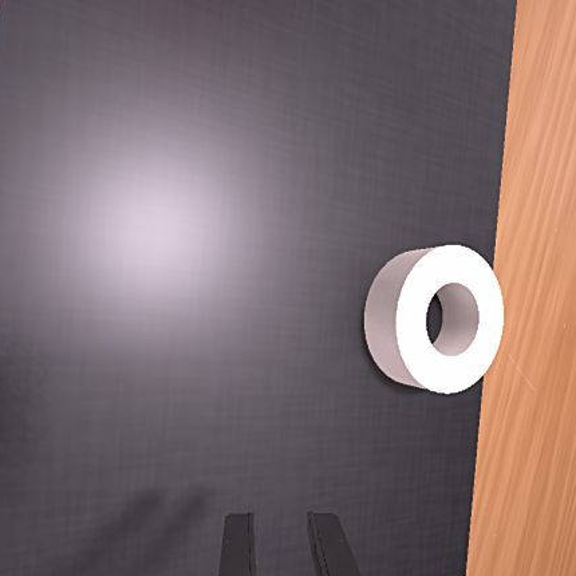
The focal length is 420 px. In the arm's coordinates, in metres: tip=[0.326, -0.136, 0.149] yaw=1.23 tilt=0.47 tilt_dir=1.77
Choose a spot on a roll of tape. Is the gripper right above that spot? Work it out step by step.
Roll of tape: pixel (460, 323)
Spot straight below the gripper: (208, 450)
Offset right in the image ≈ 0.119 m
Offset up in the image ≈ 0.044 m
Image right, in the arm's axes = (cos(yaw), sin(yaw)) = (cos(1.23), sin(1.23)) = (0.334, 0.942)
Image up, in the arm's axes = (-sin(yaw), cos(yaw)) = (-0.942, 0.334)
Move = offset right * image right + offset up * image up = 0.119 * (0.334, 0.942) + 0.044 * (-0.942, 0.334) = (-0.002, 0.127) m
New position = tip + move = (0.326, -0.136) + (-0.002, 0.127) = (0.324, -0.009) m
Distance to move = sqrt((-0.002)^2 + 0.127^2) = 0.127 m
Lined up (within 0.02 m)? 0.127 >= 0.02, so no
